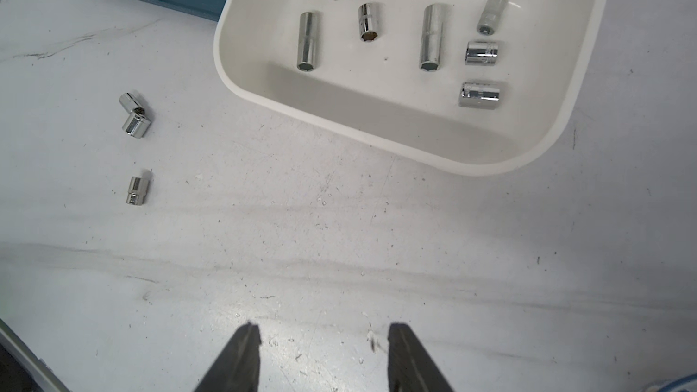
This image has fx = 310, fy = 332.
If I wanted my jaws lined up with the slim chrome socket located at column 435, row 11, how far would I slide sideways?
a) right: 90 mm b) left: 90 mm
a)
wrist view, fingers at the slim chrome socket located at column 435, row 11, up or down?
a) down b) up
b)
How far forward of the tool tip is the slim chrome socket located at column 435, row 11, along the tool axis?
a) 383 mm b) 223 mm
b)
